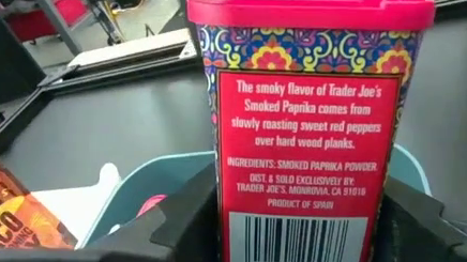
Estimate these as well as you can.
- In a straight line, how far is the red paprika box at <307, 123> from the fingertips? (in inches)
- The gap is 1.8 inches.
